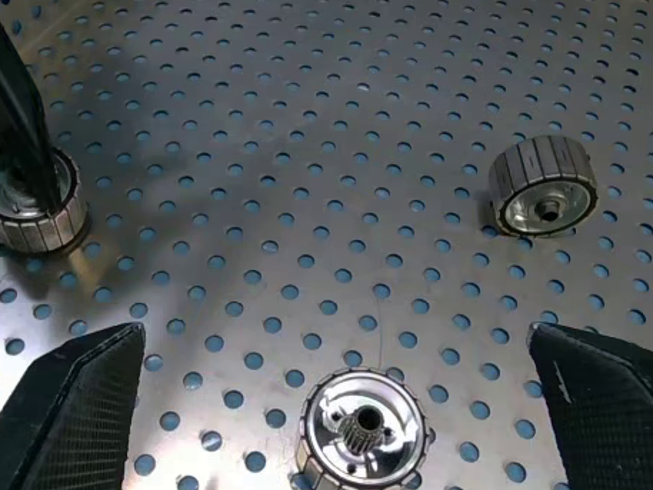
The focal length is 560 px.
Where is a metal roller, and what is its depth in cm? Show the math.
Position in the image: (542, 179)
Endpoints: (543, 136), (543, 235)
Size in the image = 235 − 136 = 99 px
Real size ≈ 3.9 cm
Distance = focal length × real size ÷ size in the image = 560 × 3.9 ÷ 99 = 22.1 cm
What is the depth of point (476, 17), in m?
0.312
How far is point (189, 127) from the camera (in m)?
0.258
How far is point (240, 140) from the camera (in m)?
0.253
